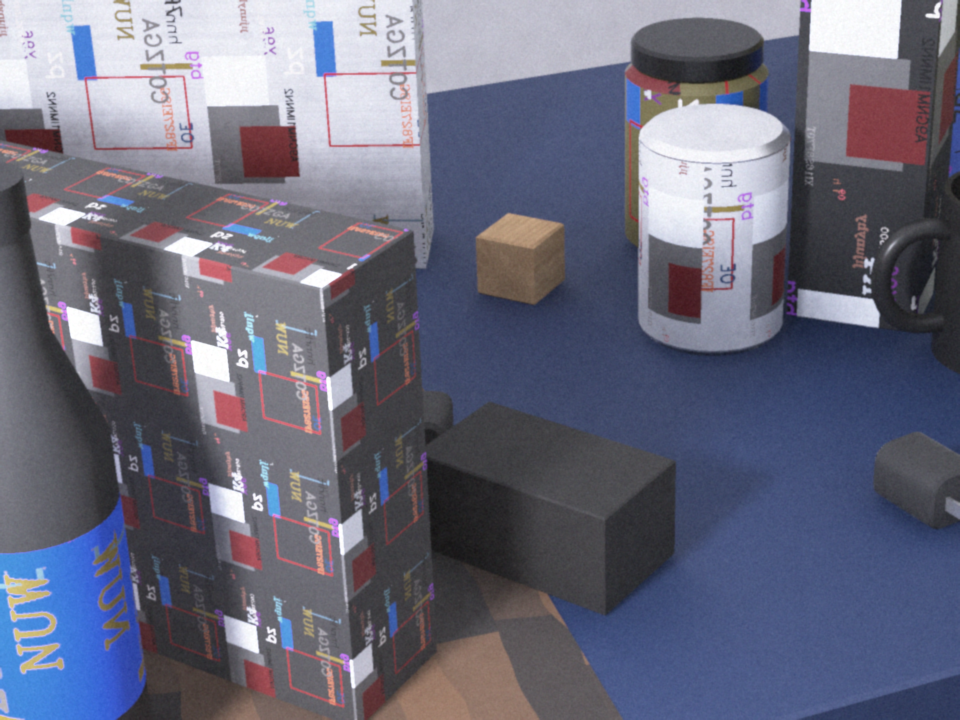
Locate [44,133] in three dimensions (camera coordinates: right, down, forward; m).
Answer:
(-0.238, -0.124, 1.035)

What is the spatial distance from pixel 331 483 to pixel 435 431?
7.79 inches

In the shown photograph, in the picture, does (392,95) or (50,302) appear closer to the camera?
(50,302)

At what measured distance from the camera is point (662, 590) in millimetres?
774

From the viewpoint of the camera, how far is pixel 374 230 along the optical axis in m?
0.658

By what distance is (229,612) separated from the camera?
2.333 feet

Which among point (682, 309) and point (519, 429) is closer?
point (519, 429)

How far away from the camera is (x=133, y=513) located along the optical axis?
717 millimetres

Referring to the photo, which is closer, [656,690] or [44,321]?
[44,321]

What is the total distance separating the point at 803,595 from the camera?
768 millimetres

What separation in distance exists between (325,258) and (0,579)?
149 millimetres

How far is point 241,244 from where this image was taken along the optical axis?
2.136ft

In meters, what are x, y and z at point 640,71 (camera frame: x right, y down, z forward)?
(0.086, -0.155, 1.019)

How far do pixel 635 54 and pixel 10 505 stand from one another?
0.528 metres

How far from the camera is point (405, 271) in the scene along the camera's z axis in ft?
2.162

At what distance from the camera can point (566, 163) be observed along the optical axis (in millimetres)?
1195

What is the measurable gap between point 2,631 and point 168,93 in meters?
0.465
